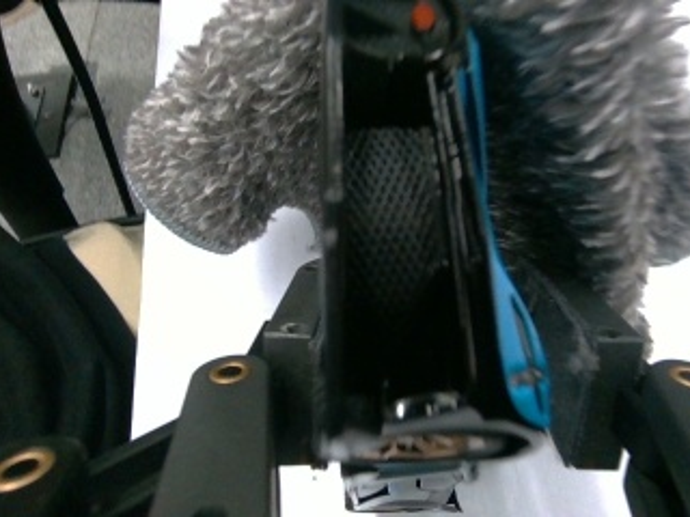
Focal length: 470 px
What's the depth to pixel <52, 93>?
1220 millimeters.

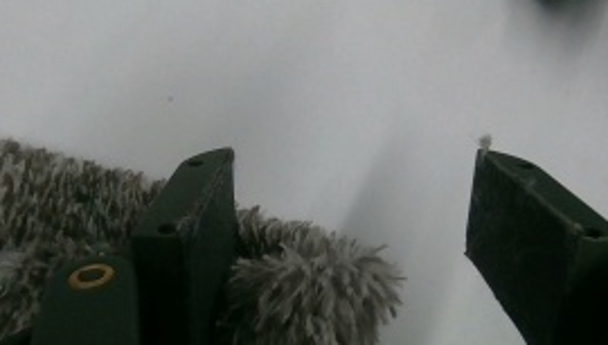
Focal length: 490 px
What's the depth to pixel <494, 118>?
163 millimeters.

